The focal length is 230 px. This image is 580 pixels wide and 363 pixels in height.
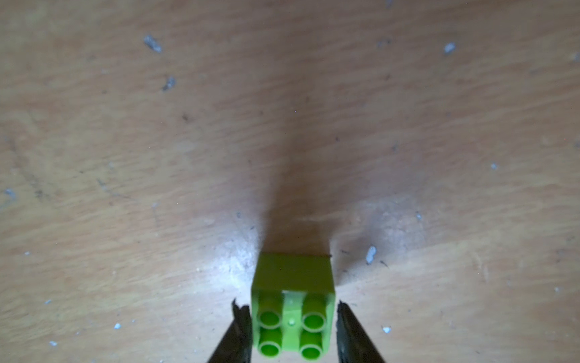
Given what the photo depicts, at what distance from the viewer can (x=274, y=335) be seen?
0.275 ft

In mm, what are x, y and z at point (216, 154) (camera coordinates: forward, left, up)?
(85, 28, 9)

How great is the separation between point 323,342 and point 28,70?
138 mm

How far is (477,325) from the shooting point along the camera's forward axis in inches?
4.28

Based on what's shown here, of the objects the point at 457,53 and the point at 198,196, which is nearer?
the point at 457,53

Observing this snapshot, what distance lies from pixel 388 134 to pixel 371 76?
0.019m

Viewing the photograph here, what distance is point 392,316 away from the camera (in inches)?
4.28

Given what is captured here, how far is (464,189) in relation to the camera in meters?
0.086

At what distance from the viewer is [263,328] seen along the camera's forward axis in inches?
3.34

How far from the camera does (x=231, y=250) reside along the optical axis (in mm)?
99

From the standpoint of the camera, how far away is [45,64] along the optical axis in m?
0.077

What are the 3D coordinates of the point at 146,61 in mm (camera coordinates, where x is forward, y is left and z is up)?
(75, 47, 37)

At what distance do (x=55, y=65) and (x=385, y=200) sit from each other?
4.91 inches

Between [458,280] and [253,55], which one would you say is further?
[458,280]

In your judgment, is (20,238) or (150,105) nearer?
(150,105)

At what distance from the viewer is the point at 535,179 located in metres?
0.083

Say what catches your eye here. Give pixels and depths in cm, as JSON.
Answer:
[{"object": "lime square brick", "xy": [291, 303], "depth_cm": 8.3}]
